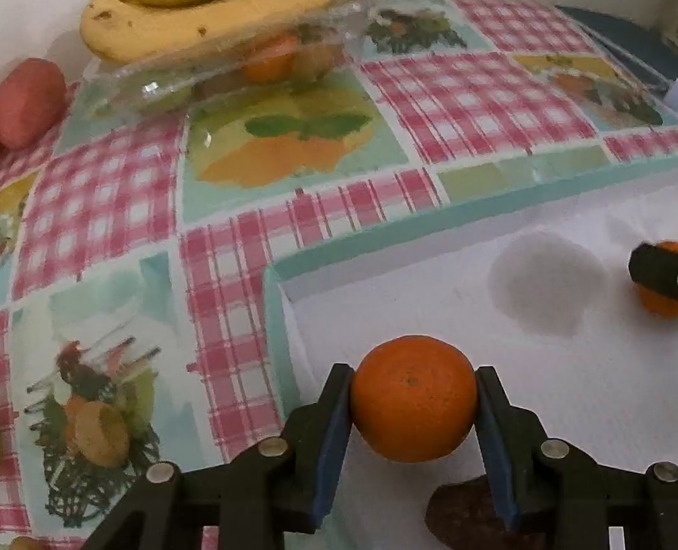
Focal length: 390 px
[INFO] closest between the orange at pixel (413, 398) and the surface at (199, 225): the orange at pixel (413, 398)
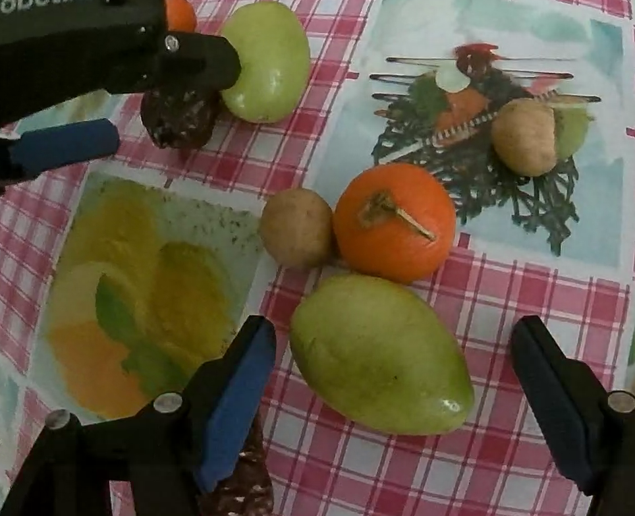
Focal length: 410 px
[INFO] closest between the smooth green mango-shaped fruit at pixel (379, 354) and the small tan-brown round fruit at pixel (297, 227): the smooth green mango-shaped fruit
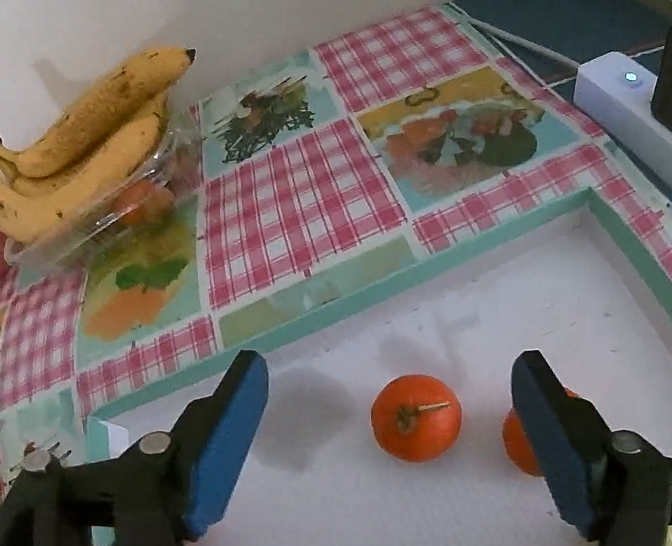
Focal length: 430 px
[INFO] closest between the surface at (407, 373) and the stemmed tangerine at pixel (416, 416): the stemmed tangerine at pixel (416, 416)
